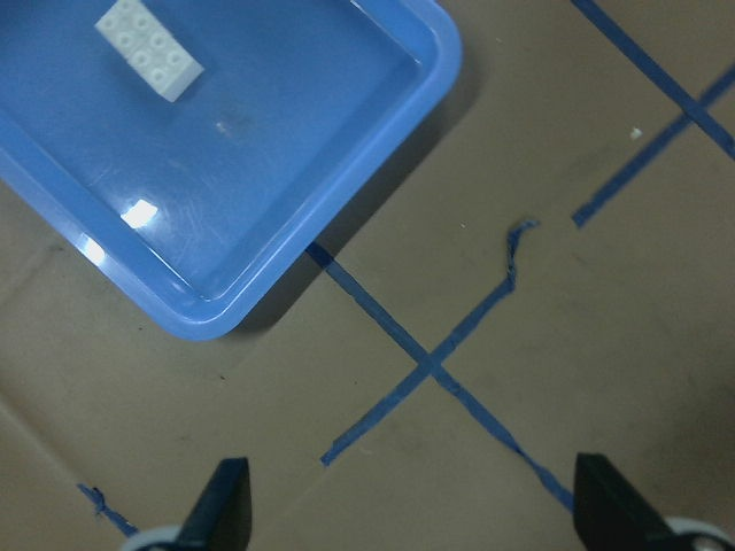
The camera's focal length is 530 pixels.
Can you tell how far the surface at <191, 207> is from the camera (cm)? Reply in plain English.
The surface at <191, 207> sits about 39.4cm away.
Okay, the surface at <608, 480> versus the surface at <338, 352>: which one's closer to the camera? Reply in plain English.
The surface at <608, 480> is the nearer one.
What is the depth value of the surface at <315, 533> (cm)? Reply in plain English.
I'd say 42.3cm.
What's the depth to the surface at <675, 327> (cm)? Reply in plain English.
Approximately 38.9cm.
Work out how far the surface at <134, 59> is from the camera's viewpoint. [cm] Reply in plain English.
About 36.0cm from the camera.
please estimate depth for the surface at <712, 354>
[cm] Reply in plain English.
Roughly 39.0cm.
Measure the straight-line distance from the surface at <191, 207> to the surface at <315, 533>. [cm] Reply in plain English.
They're about 27.1cm apart.
